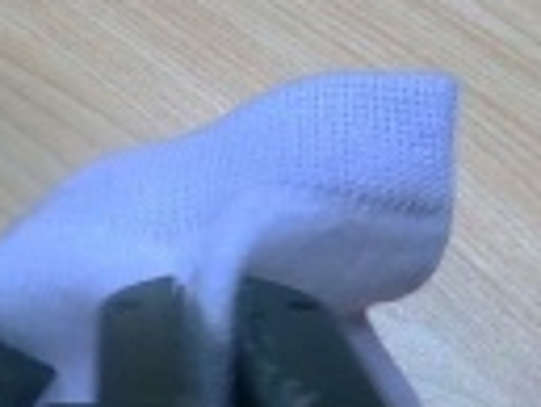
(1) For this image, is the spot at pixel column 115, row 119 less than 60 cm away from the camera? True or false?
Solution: True
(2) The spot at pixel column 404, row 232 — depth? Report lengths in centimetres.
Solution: 10.4 cm
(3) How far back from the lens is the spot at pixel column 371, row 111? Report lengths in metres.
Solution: 0.099 m
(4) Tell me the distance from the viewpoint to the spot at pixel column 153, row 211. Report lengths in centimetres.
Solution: 10.3 cm
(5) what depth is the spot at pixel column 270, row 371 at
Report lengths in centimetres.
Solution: 8.1 cm
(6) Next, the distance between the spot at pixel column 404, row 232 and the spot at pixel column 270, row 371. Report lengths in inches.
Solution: 1.1 in
